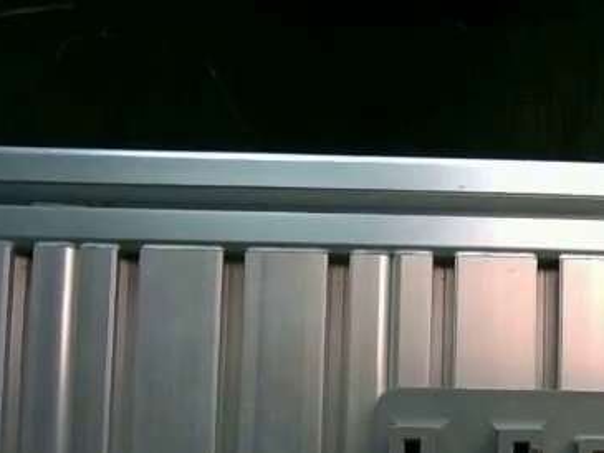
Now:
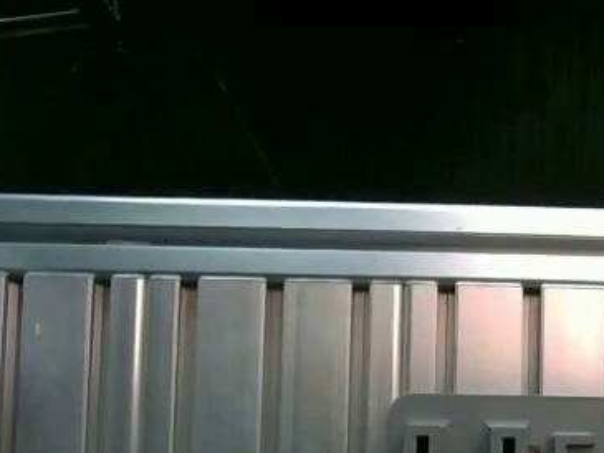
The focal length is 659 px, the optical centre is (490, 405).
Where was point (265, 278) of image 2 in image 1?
[222, 247]
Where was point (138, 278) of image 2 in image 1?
[66, 247]
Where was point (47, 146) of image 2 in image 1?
[29, 135]
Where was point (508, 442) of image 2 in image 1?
[520, 447]
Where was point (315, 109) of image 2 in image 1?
[310, 97]
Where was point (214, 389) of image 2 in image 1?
[158, 382]
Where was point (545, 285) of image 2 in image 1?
[564, 256]
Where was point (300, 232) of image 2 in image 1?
[265, 191]
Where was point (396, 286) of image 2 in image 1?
[382, 258]
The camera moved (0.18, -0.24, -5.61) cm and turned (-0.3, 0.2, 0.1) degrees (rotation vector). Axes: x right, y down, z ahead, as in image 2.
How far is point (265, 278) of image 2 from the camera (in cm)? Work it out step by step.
Same point in image 1: (222, 247)
Lens distortion: small
With the camera's turn undone = (222, 247) rotated by (0.3, -0.2, -0.1) degrees = (219, 244)
Disparity in x = 219 - 265 = -46 px
Pixels from centre = 219 - 490 = -271 px
Depth = (focal length · move right - pixels from centre · move ahead) / disparity = (659 · 0.18 - (-271) · (-5.61)) / (-46) = (118.62 - 1520.31) / (-46) = -1401.69 / (-46) = 30.5 cm
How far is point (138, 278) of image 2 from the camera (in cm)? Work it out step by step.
Same point in image 1: (66, 247)
Lens distortion: too large to triangulate
Depth by eye ≈ 30.0 cm
